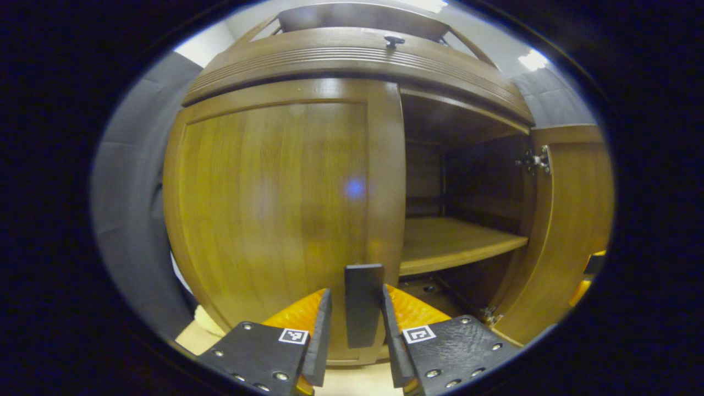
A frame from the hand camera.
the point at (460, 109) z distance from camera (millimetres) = 186
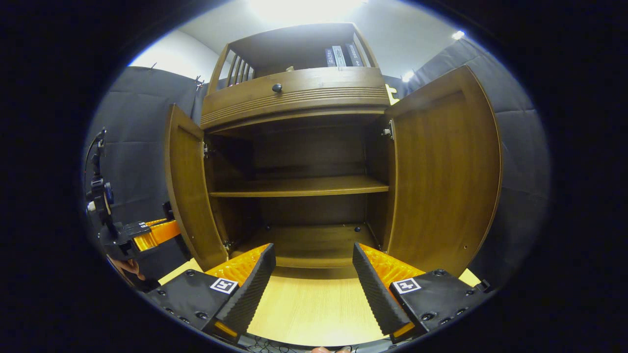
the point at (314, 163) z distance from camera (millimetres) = 731
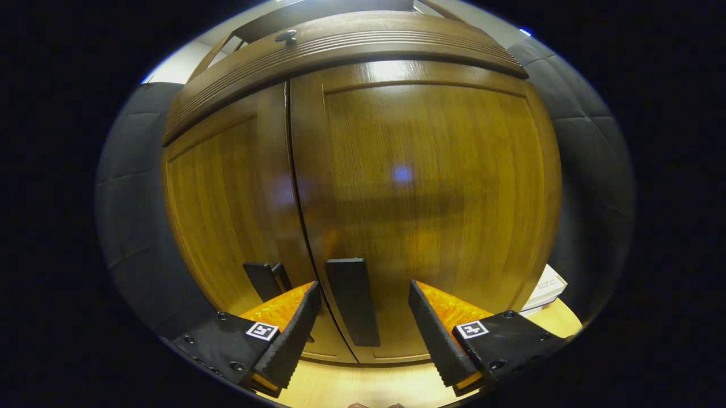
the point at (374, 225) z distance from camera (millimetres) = 134
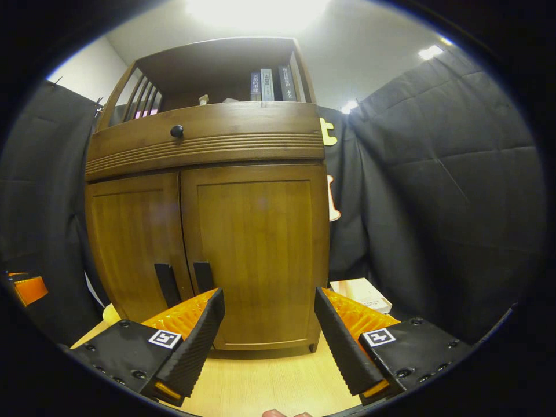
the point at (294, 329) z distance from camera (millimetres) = 349
